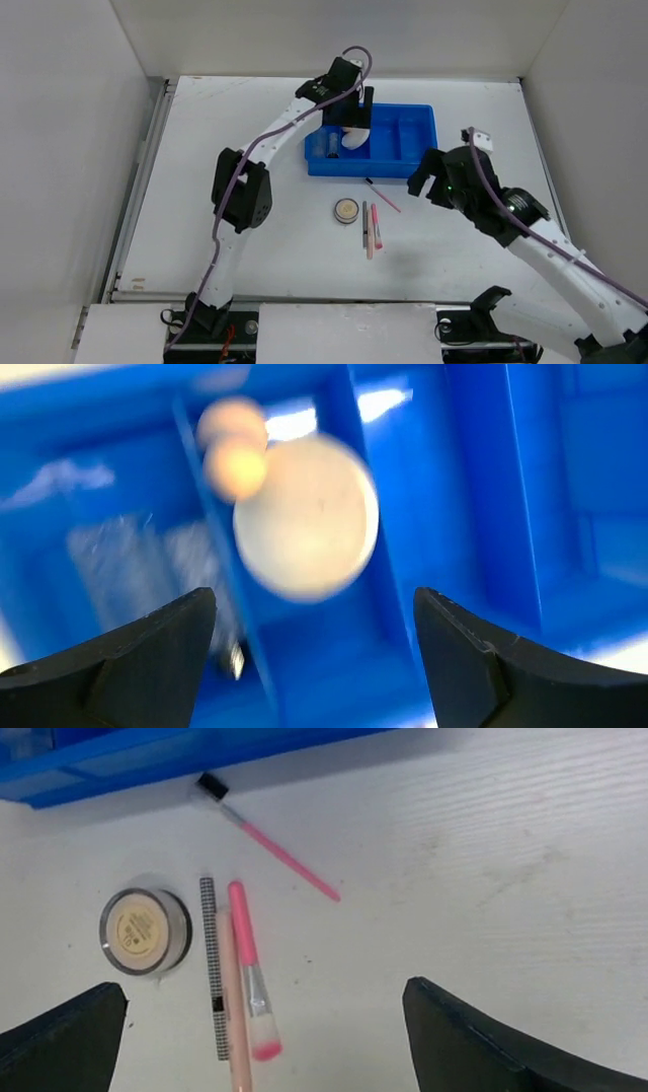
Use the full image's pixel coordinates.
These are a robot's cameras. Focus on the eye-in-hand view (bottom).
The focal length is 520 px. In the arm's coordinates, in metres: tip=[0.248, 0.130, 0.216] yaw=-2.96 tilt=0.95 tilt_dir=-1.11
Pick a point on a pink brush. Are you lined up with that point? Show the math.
Pink brush: pixel (253, 965)
Going straight down, the gripper lands at: (384, 958)
Gap right in the image ≈ -0.088 m
Gap up in the image ≈ -0.004 m
Image right, in the arm's axes = (cos(yaw), sin(yaw)) = (cos(-2.96), sin(-2.96)) = (-0.984, -0.181)
Image up, in the arm's axes = (-sin(yaw), cos(yaw)) = (0.181, -0.984)
Move = gap right × image right + gap up × image up = -0.088 × (-0.984, -0.181) + (-0.004) × (0.181, -0.984) = (0.086, 0.020) m
Target = tip + move = (0.248, 0.130) + (0.086, 0.020) = (0.334, 0.150) m
Length of the move = √(0.086² + 0.020²) = 0.088 m
Lined up (within 0.02 m)? 0.088 ≥ 0.02, so no
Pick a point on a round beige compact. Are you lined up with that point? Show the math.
Round beige compact: pixel (138, 931)
Going straight down, the gripper lands at: (384, 958)
Gap right in the image ≈ -0.165 m
Gap up in the image ≈ 0.020 m
Image right, in the arm's axes = (cos(yaw), sin(yaw)) = (cos(-2.96), sin(-2.96)) = (-0.984, -0.181)
Image up, in the arm's axes = (-sin(yaw), cos(yaw)) = (0.181, -0.984)
Move = gap right × image right + gap up × image up = -0.165 × (-0.984, -0.181) + 0.020 × (0.181, -0.984) = (0.166, 0.010) m
Target = tip + move = (0.248, 0.130) + (0.166, 0.010) = (0.414, 0.140) m
Length of the move = √(0.166² + 0.010²) = 0.166 m
Lined up (within 0.02 m)? 0.166 ≥ 0.02, so no
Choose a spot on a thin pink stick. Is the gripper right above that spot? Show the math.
Thin pink stick: pixel (282, 854)
Going straight down, the gripper lands at: (384, 958)
Gap right in the image ≈ -0.066 m
Gap up in the image ≈ 0.069 m
Image right, in the arm's axes = (cos(yaw), sin(yaw)) = (cos(-2.96), sin(-2.96)) = (-0.984, -0.181)
Image up, in the arm's axes = (-sin(yaw), cos(yaw)) = (0.181, -0.984)
Move = gap right × image right + gap up × image up = -0.066 × (-0.984, -0.181) + 0.069 × (0.181, -0.984) = (0.077, -0.056) m
Target = tip + move = (0.248, 0.130) + (0.077, -0.056) = (0.325, 0.074) m
Length of the move = √(0.077² + (-0.056)²) = 0.095 m
Lined up (within 0.02 m)? 0.095 ≥ 0.02, so no
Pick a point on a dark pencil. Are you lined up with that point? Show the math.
Dark pencil: pixel (210, 965)
Going straight down, the gripper lands at: (384, 958)
Gap right in the image ≈ -0.120 m
Gap up in the image ≈ -0.004 m
Image right, in the arm's axes = (cos(yaw), sin(yaw)) = (cos(-2.96), sin(-2.96)) = (-0.984, -0.181)
Image up, in the arm's axes = (-sin(yaw), cos(yaw)) = (0.181, -0.984)
Move = gap right × image right + gap up × image up = -0.120 × (-0.984, -0.181) + (-0.004) × (0.181, -0.984) = (0.117, 0.026) m
Target = tip + move = (0.248, 0.130) + (0.117, 0.026) = (0.365, 0.156) m
Length of the move = √(0.117² + 0.026²) = 0.120 m
Lined up (within 0.02 m)? 0.120 ≥ 0.02, so no
